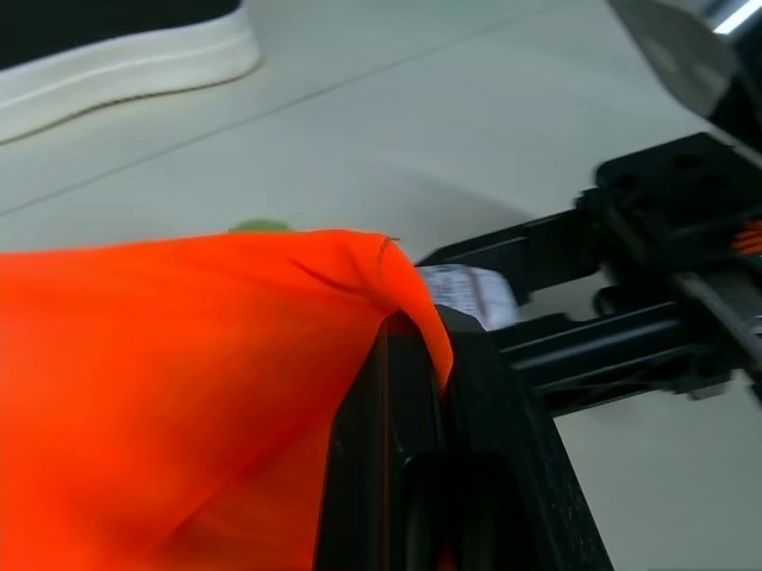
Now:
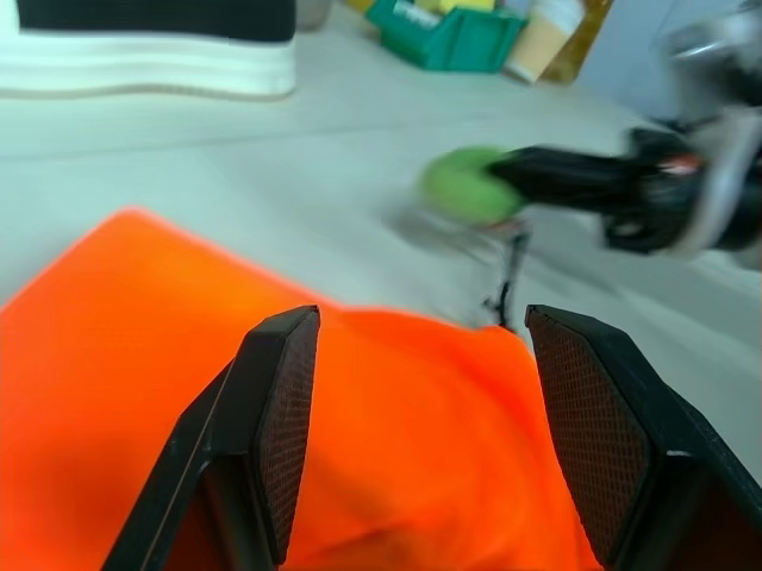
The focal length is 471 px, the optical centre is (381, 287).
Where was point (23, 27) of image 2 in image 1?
out of view
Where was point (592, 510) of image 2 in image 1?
on the gripper
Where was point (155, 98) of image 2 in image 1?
[107, 115]
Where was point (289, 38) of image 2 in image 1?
[238, 6]
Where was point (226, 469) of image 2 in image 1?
on the gripper
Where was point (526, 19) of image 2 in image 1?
out of view
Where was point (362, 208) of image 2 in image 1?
[338, 192]
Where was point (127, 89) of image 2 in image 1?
[75, 114]
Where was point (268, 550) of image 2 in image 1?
on the gripper
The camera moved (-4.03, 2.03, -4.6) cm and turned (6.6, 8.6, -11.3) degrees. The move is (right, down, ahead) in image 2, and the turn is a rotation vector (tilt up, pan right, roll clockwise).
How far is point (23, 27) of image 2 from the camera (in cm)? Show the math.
Match in image 1: out of view, so can't triangulate
Depth: about 28.7 cm
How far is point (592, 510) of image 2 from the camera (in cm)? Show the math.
Match in image 1: it moves with the camera, so can't triangulate
Depth: about 7.4 cm
